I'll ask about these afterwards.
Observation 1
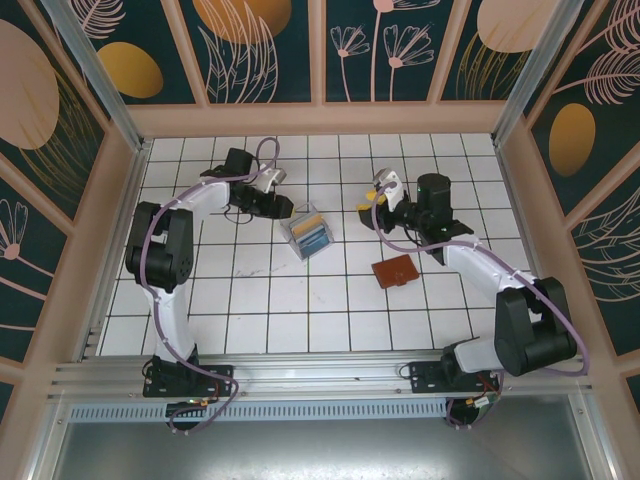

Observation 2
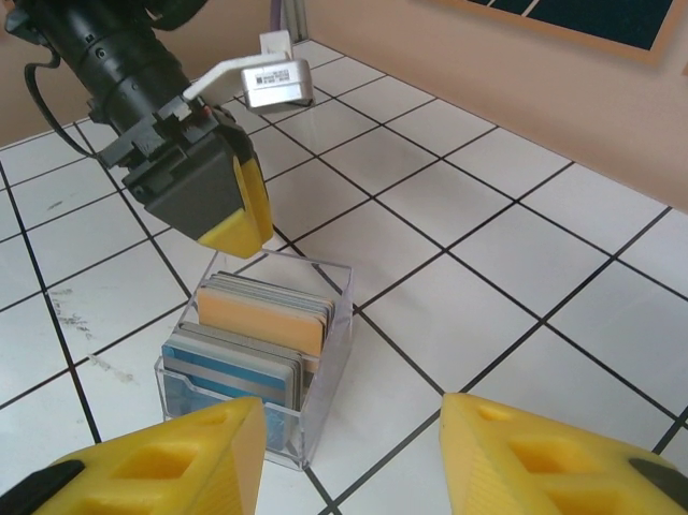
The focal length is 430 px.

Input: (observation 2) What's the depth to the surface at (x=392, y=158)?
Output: 477 millimetres
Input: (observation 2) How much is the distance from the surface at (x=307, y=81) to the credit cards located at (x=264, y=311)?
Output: 143 millimetres
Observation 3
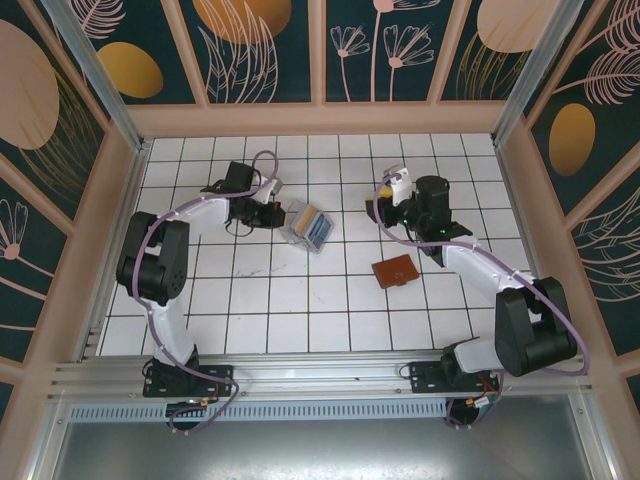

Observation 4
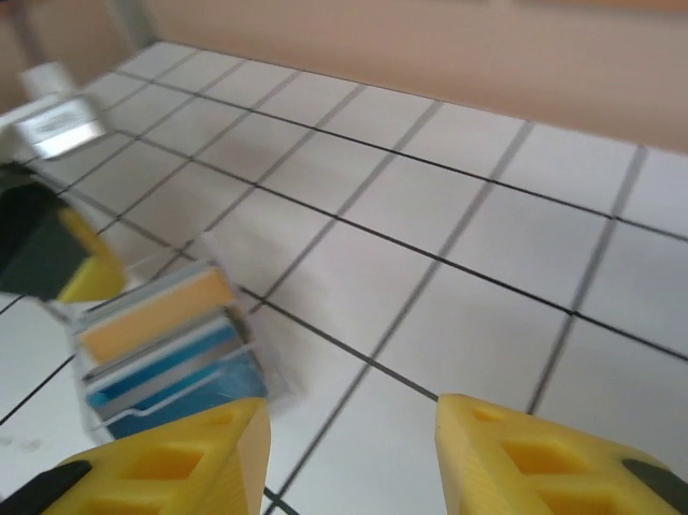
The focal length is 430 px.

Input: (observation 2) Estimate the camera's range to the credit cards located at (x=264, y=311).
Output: 263 millimetres
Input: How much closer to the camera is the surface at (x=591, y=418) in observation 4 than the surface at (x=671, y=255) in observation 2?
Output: 112 millimetres
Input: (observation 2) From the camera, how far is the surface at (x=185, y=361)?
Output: 257 millimetres
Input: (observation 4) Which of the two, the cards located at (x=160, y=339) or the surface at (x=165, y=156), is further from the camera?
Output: the surface at (x=165, y=156)
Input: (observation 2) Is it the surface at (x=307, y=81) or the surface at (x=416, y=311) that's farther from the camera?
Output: the surface at (x=416, y=311)
